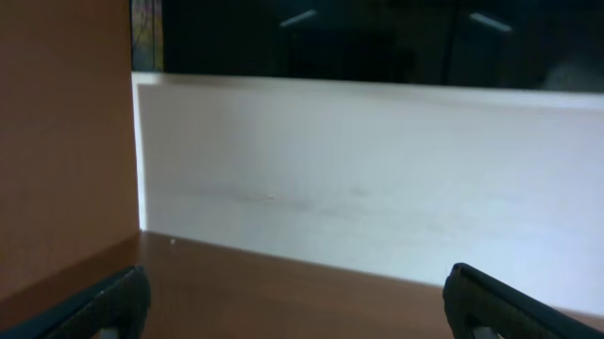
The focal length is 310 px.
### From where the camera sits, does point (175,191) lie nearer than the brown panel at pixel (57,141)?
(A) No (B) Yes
A

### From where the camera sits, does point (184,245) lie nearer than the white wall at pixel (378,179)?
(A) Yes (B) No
B

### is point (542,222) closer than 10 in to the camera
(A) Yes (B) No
B

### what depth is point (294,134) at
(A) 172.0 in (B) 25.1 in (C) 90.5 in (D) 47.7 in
B

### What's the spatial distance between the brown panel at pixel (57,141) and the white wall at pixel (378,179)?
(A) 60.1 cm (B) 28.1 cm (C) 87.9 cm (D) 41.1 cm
A

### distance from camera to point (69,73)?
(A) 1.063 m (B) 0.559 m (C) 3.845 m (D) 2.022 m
B

